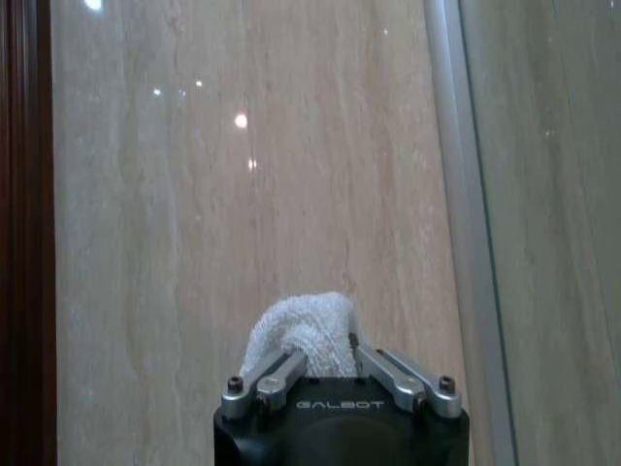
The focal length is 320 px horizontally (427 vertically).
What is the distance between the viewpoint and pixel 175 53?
40.1 centimetres

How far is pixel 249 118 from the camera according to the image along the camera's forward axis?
1.309 ft

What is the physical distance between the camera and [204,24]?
408 mm

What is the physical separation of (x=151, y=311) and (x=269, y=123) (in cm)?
22.0

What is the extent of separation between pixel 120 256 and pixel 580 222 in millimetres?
554

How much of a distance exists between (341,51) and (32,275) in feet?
1.37

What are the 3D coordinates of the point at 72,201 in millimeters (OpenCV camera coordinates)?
(-286, -33, 373)

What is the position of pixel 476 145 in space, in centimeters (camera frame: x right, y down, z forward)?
(19.7, -8.4, 37.7)

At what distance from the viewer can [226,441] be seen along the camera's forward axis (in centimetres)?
11.3

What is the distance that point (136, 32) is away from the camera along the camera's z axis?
0.40 meters

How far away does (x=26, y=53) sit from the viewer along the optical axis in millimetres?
370

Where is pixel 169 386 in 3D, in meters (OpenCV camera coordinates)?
(-0.165, 0.128, 0.360)

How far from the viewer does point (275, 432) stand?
113 millimetres

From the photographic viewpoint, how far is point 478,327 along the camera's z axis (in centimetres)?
35.9

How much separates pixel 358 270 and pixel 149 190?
10.38 inches

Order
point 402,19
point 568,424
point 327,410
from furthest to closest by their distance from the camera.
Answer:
point 402,19
point 568,424
point 327,410

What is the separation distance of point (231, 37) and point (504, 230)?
1.257ft

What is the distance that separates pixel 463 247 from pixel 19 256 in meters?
0.51

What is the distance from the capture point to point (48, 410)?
0.34 metres

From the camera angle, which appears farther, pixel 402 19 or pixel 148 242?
pixel 402 19

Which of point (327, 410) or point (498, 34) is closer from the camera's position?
point (327, 410)

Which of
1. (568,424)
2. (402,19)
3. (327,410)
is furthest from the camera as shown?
(402,19)

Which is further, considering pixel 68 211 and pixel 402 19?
pixel 402 19
